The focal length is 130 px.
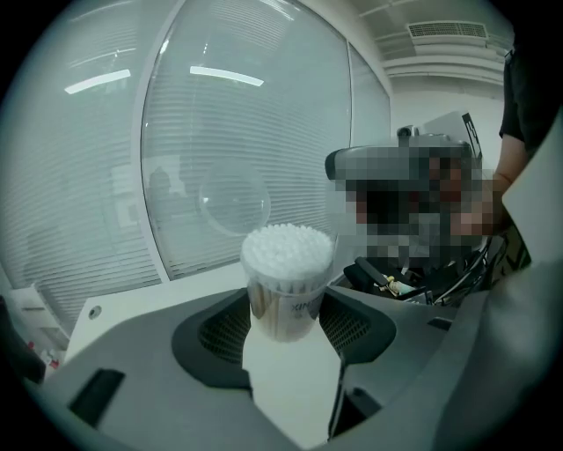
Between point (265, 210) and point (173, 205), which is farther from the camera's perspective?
point (265, 210)

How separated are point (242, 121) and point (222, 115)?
0.074m

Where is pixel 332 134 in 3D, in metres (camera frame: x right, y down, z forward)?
(0.282, -0.512, 0.643)

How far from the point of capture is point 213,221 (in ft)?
1.506

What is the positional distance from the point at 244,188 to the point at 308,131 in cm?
41.4

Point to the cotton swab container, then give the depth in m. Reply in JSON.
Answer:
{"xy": [284, 286], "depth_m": 0.054}

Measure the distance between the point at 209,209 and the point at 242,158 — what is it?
21.7 cm

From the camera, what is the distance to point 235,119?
0.378 meters

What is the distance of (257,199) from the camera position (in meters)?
0.533

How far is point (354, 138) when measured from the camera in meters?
0.767

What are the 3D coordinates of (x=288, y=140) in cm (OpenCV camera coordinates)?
(2.5, -36.4, 51.7)

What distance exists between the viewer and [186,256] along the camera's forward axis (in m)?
0.430

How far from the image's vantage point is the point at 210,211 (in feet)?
1.453

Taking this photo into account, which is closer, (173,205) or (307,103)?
(173,205)

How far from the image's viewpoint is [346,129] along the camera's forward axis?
2.283 ft

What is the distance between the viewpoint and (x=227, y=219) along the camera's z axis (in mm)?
488

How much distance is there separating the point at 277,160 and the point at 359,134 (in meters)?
0.757

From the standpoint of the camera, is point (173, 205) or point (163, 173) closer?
point (163, 173)
